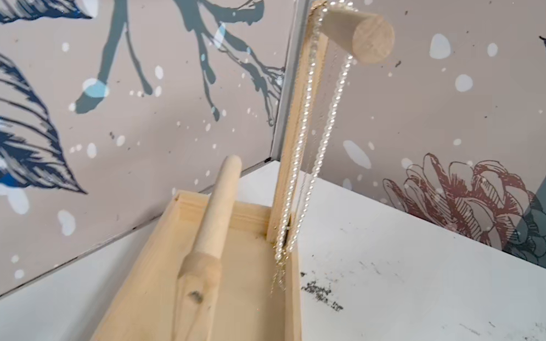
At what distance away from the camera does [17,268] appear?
34.1 cm

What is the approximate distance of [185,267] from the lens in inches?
5.96

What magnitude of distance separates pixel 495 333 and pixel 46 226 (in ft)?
1.570

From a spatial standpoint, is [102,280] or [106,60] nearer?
[102,280]

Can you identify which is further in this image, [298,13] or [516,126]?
[298,13]

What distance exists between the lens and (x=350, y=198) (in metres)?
0.621

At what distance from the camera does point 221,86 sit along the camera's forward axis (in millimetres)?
564

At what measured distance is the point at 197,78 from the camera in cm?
51.3

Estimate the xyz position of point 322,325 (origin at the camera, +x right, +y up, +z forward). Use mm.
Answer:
(48, -142, 344)

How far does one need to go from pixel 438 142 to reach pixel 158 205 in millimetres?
450

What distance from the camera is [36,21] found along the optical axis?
320mm

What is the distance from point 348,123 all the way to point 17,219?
0.534 m

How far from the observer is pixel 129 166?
44.5 cm

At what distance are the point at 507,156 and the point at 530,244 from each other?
144 millimetres

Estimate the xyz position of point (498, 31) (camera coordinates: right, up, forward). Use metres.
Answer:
(0.307, 0.173, 0.545)

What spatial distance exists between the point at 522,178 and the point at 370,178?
0.233 meters

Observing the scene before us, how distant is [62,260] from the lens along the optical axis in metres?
0.381

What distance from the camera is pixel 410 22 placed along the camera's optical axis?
1.981 ft

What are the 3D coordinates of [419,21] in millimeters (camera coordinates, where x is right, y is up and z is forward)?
(218, 204, 597)

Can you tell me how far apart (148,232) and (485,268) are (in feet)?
1.458

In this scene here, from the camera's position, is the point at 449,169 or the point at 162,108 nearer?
the point at 162,108

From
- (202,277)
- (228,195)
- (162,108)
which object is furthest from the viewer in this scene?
(162,108)

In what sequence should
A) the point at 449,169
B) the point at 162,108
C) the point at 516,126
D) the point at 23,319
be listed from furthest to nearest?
1. the point at 449,169
2. the point at 516,126
3. the point at 162,108
4. the point at 23,319
